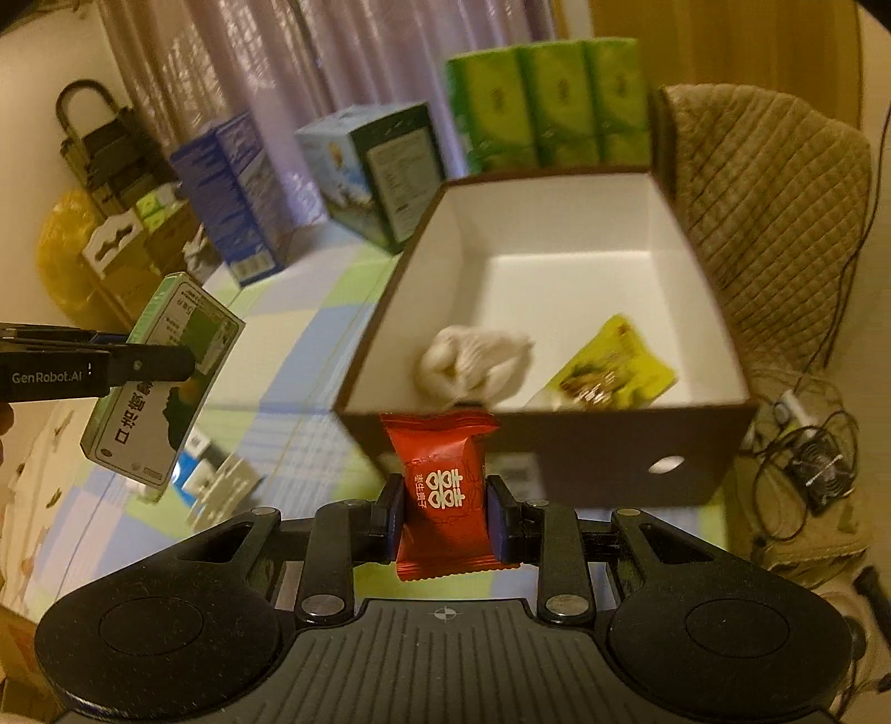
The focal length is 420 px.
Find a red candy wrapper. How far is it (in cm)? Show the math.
Pixel: (444, 534)
Edges: (441, 415), (457, 573)
Size in the image = √((457 − 441)² + (573 − 415)²) = 159 px
True size ≈ 5.0 cm
Distance from the camera = focal length × true size / size in the image = 420 × 5.0 / 159 = 13.2 cm
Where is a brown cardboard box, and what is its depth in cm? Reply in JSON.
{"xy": [543, 255], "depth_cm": 50.1}
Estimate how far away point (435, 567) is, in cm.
12.1
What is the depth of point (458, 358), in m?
0.35
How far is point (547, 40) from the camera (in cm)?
94.6
